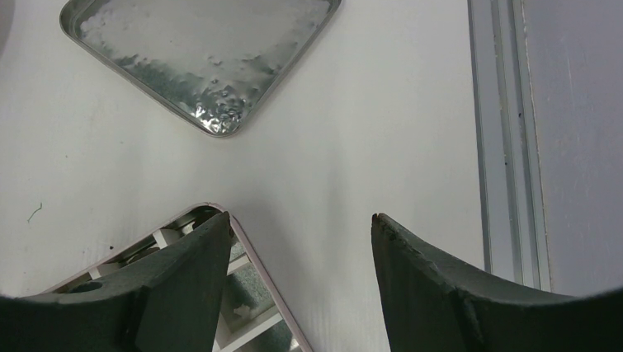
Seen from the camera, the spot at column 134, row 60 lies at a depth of 0.303 metres.
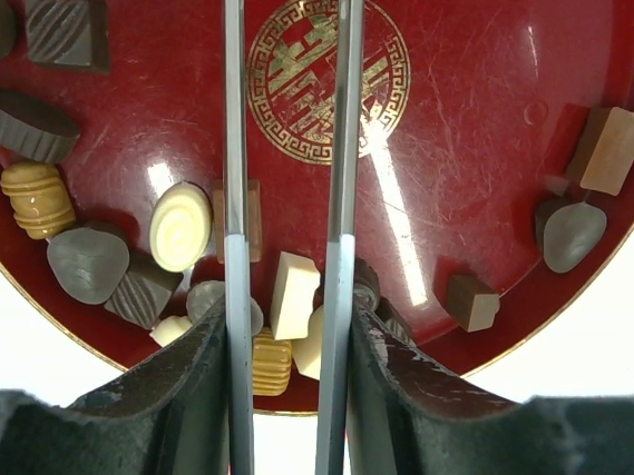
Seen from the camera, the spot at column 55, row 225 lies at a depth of 0.189 metres.
